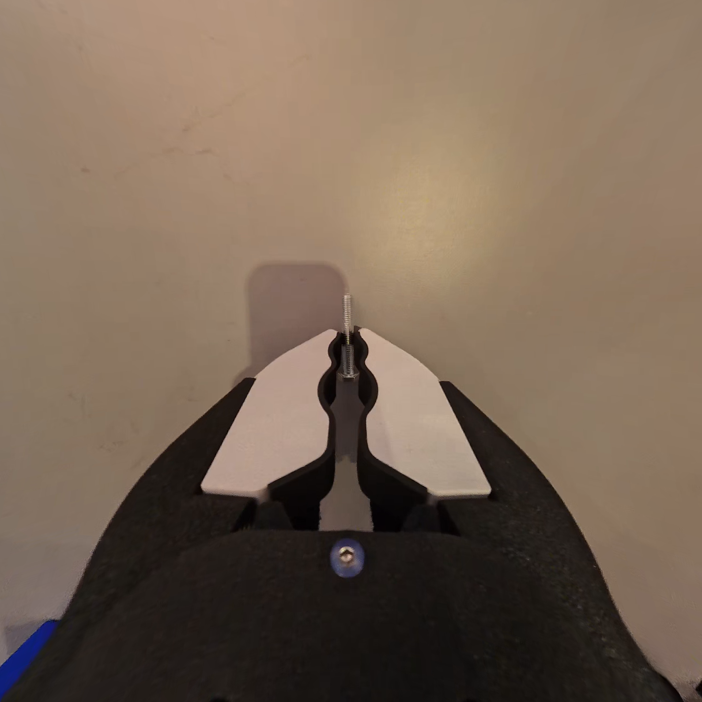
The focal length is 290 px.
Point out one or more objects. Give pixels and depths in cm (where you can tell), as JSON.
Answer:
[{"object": "grey table", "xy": [494, 190], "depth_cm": 13.0}, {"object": "bolt", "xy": [347, 334]}]

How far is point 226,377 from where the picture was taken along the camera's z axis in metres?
0.160

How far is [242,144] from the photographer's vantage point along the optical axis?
0.420ft

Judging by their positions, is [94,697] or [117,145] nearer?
[94,697]

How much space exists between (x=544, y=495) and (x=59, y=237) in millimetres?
216

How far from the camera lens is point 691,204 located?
128 mm

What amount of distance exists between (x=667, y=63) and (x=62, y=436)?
1.115ft

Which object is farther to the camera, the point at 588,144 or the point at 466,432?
the point at 588,144

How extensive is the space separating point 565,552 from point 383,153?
0.145 m

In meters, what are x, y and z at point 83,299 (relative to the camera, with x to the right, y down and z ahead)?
(-0.136, -0.026, 0.150)

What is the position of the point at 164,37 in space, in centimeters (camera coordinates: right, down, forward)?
(-7.5, -12.6, 11.8)

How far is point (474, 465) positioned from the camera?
70 millimetres

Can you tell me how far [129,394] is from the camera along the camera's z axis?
16.4 centimetres

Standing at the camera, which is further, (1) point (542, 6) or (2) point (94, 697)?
(1) point (542, 6)

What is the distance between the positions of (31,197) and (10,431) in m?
0.135

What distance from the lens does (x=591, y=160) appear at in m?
0.125

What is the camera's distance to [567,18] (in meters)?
0.112

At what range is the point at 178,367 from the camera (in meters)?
0.159
